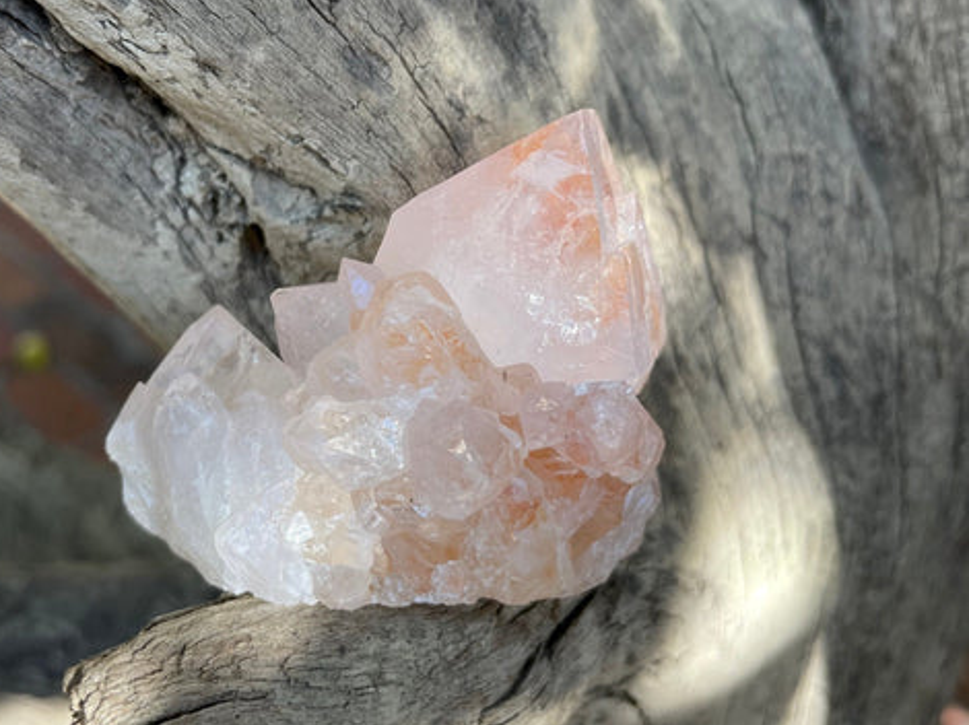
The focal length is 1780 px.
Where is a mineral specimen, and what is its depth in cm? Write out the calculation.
Location: (425, 404)
Edges: (174, 544), (652, 272)
Span in pixels = sqrt((652 - 174)^2 + (544 - 272)^2) = 550 px
Real span: about 7.1 cm
Distance from the camera = focal length * real span / span in pixels = 1780 * 7.1 / 550 = 23.0 cm
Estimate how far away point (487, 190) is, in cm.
23.0
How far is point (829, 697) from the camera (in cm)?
28.7
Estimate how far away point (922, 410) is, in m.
0.274
